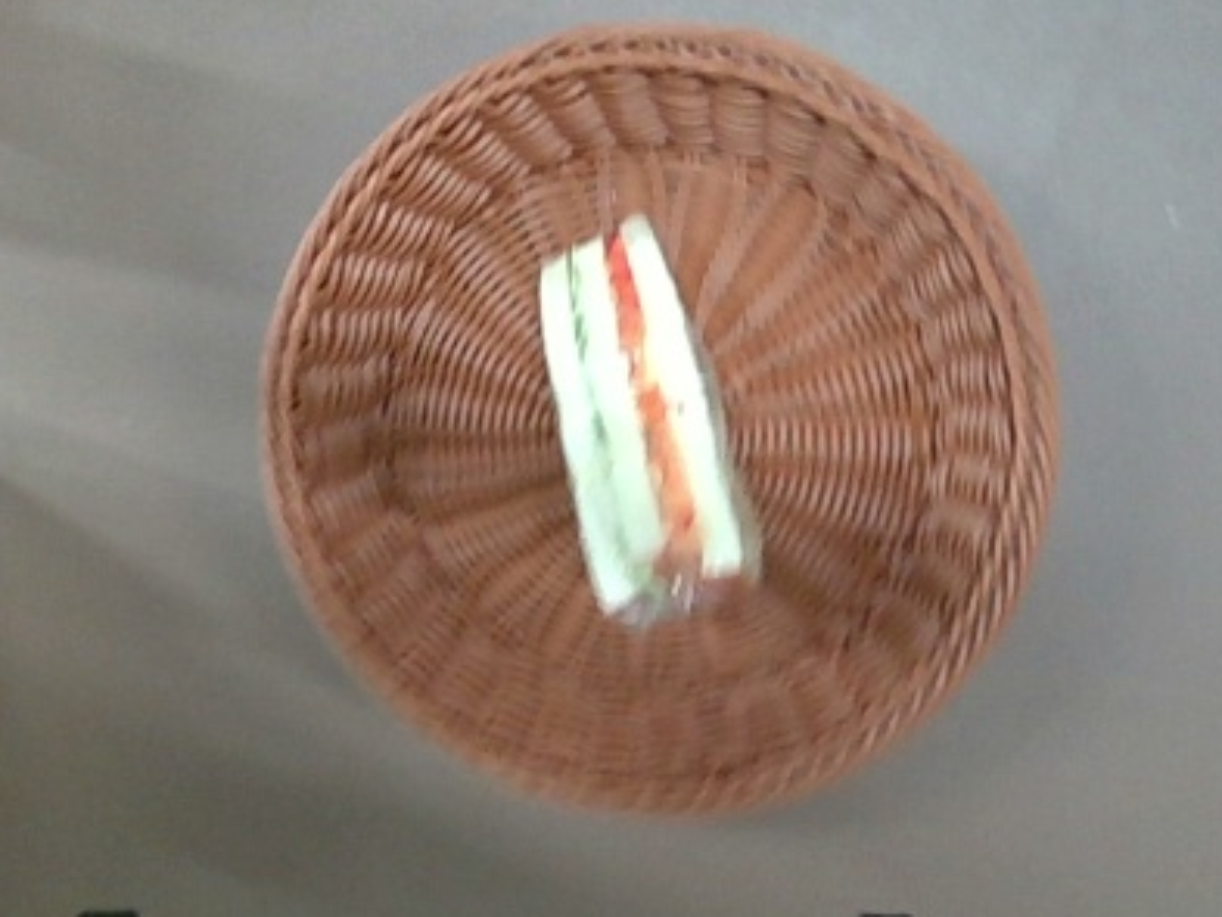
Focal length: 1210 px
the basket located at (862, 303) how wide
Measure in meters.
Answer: 0.290 meters
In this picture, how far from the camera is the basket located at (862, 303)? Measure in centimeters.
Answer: 45.8 centimeters
